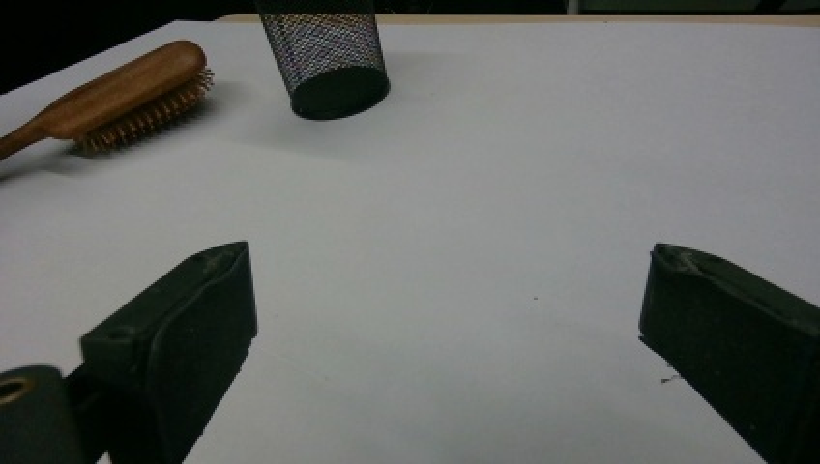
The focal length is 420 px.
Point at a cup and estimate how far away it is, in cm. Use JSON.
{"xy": [320, 31], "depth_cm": 28.1}
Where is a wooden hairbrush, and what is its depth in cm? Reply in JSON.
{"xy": [134, 99], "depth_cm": 31.7}
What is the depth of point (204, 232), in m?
0.241
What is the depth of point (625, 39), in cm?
34.6
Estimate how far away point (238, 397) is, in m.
0.163
